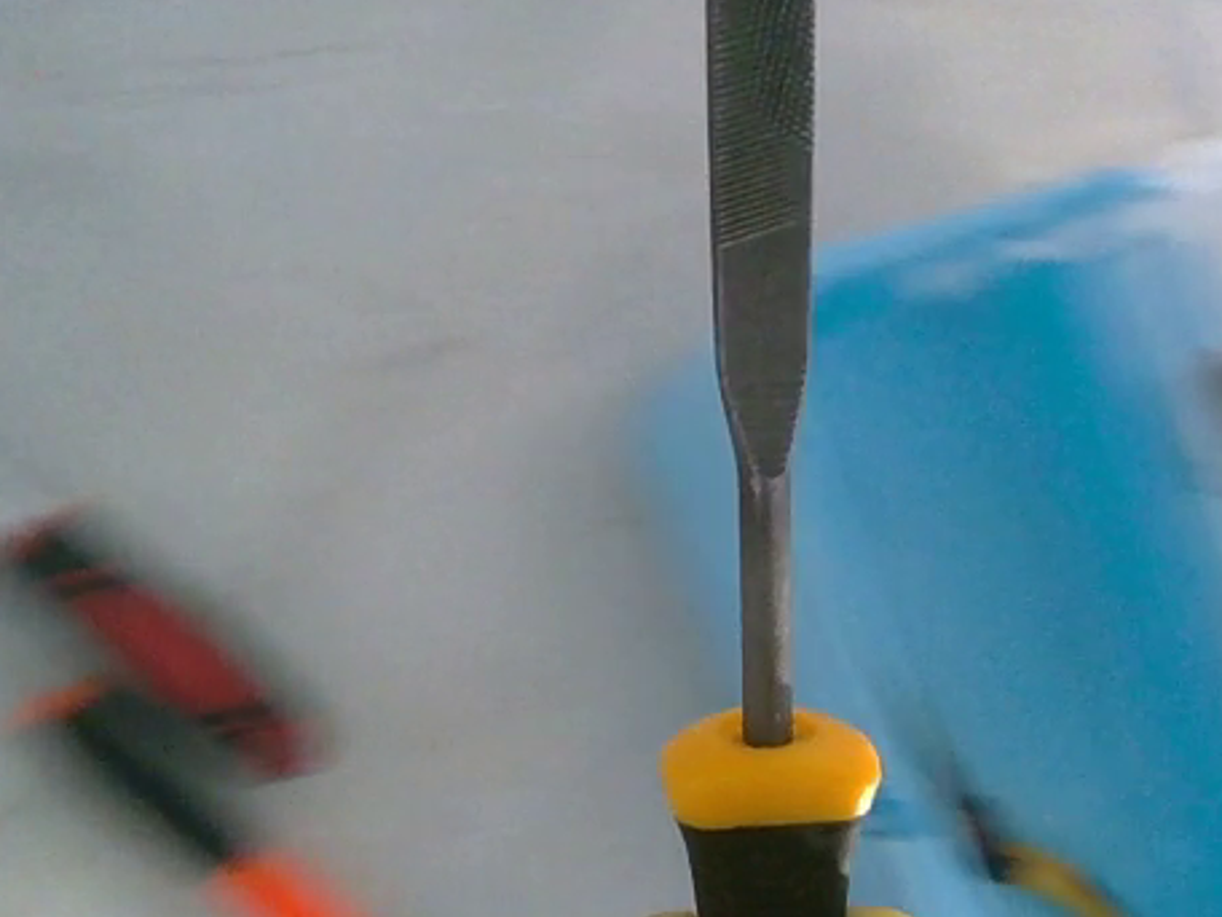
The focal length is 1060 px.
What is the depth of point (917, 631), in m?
0.31
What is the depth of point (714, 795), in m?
0.08
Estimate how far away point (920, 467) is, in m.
0.32
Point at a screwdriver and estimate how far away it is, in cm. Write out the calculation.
Position in the image: (49, 545)
Edge pixels: (83, 634), (138, 562)
Apparent span = sqrt((138 - 83)^2 + (634 - 562)^2) = 91 px
True span: about 1.6 cm
Distance from the camera = focal length * true span / apparent span = 1060 * 1.6 / 91 = 18.6 cm
